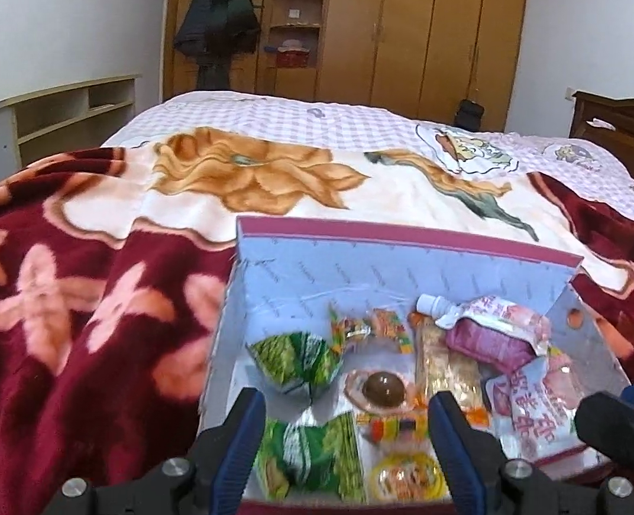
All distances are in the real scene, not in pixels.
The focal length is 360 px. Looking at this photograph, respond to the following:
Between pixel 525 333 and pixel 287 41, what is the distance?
317.9 centimetres

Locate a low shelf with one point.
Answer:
[46,119]

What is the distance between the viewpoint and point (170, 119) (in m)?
0.858

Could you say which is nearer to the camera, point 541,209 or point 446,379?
point 446,379

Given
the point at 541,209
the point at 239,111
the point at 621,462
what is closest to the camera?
the point at 621,462

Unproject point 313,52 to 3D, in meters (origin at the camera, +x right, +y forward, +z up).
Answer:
(-0.060, 2.658, 1.699)

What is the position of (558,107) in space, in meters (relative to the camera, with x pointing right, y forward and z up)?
(1.628, 1.962, 1.115)

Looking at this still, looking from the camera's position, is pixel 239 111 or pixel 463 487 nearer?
pixel 463 487

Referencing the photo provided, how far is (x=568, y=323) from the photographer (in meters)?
0.257

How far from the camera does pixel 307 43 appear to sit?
105.20 inches

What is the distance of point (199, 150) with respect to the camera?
2.060 ft

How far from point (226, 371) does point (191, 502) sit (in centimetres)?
15.6

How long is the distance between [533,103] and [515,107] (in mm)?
262

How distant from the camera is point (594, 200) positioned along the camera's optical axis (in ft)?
2.369

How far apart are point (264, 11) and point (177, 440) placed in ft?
11.117

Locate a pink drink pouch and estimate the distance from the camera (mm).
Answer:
(495,323), 204 mm

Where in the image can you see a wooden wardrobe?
[419,12]

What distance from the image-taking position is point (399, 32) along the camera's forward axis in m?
2.352

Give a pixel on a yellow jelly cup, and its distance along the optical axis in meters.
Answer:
(407, 479), 0.161 meters

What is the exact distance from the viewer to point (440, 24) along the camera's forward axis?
7.542 ft

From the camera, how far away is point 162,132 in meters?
0.775

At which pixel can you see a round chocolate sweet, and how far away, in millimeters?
(384,388), 221 millimeters
